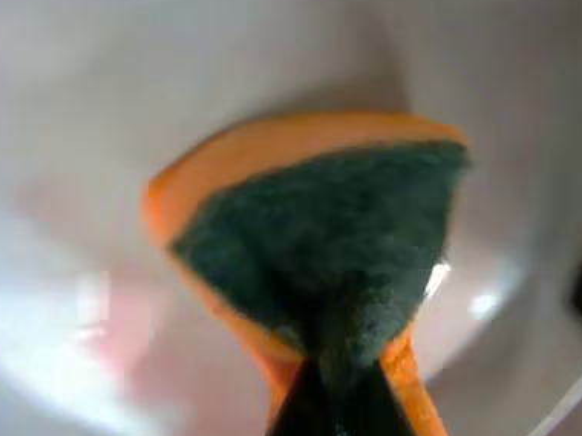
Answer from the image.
Depth to the spot at [160, 152], please. Report lengths in millimeters. Digits only. 95
Estimate the distance between the camera and the spot at [336, 366]. Report lengths in millimeters. Digits only. 84
how far the spot at [451, 136] from the spot at [160, 152]
Report lengths in millimeters. Digits only. 64
